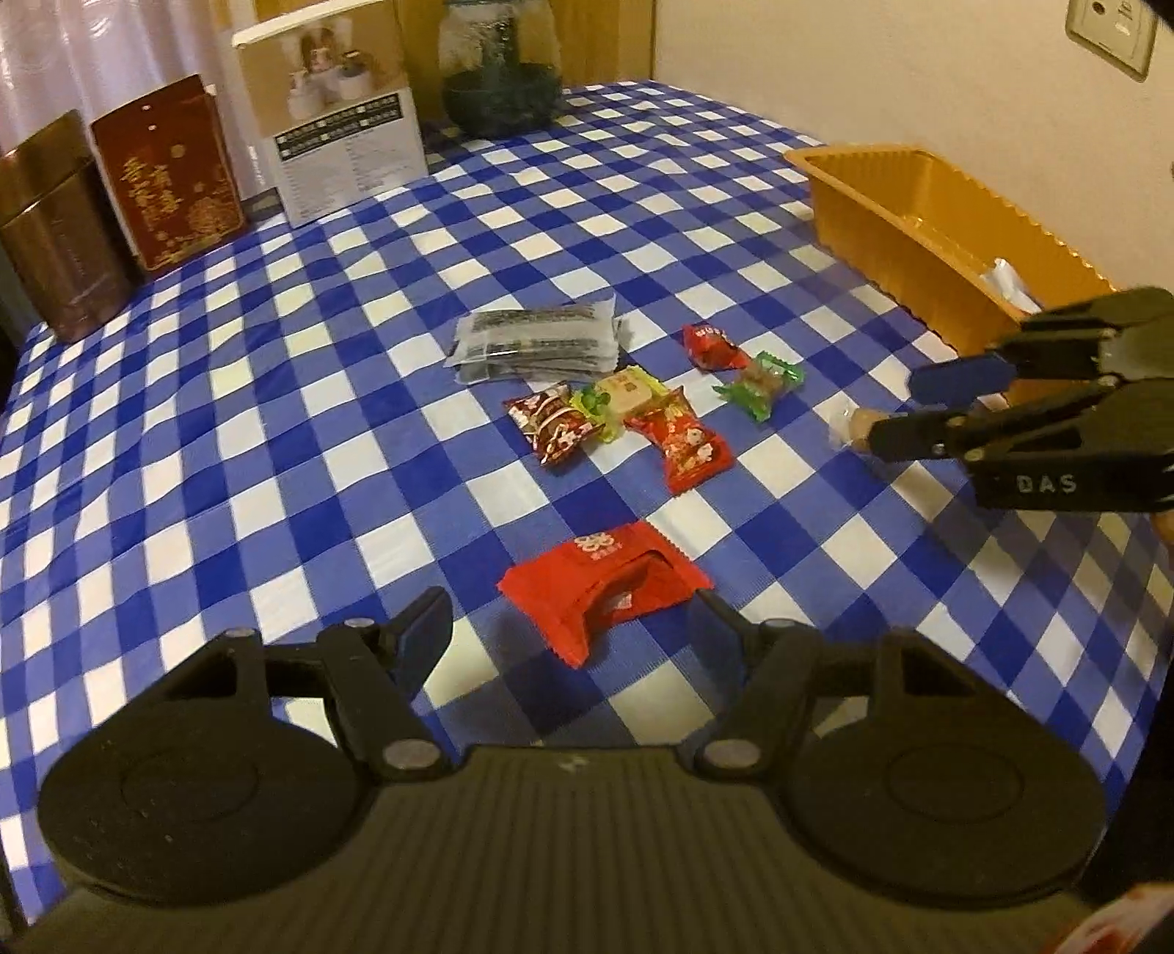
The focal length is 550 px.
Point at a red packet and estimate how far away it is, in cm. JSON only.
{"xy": [602, 587], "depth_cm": 18.5}
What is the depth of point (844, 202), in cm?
30.5
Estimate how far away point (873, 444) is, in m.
0.215
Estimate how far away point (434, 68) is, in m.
0.485
